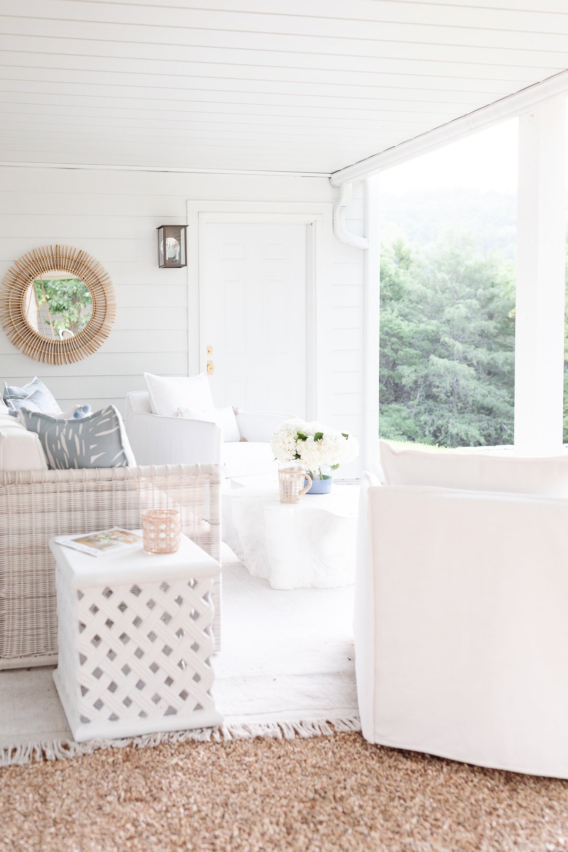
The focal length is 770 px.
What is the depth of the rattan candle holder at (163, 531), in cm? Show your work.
Endpoints: (161, 509), (161, 554)
True size ≈ 13.6 cm
Apparent size = 554 − 509 = 45 px
Depth = focal length × true size / apparent size = 770 × 13.6 / 45 = 232.7 cm
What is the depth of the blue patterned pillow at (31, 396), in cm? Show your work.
Endpoints: (2, 397), (54, 397)
True size ≈ 30.5 cm
Apparent size = 54 − 2 = 52 px
Depth = focal length × true size / apparent size = 770 × 30.5 / 52 = 451.6 cm
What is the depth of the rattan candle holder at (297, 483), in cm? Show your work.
Endpoints: (295, 462), (295, 503)
True size ≈ 18.8 cm
Apparent size = 503 − 462 = 41 px
Depth = focal length × true size / apparent size = 770 × 18.8 / 41 = 353.1 cm
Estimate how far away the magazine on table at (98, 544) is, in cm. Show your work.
Endpoints: (58, 544), (141, 530)
True size ≈ 26.6 cm
Apparent size = √((141 − 58)² + (544 − 530)²) = 84 px
Depth = focal length × true size / apparent size = 770 × 26.6 / 84 = 243.8 cm
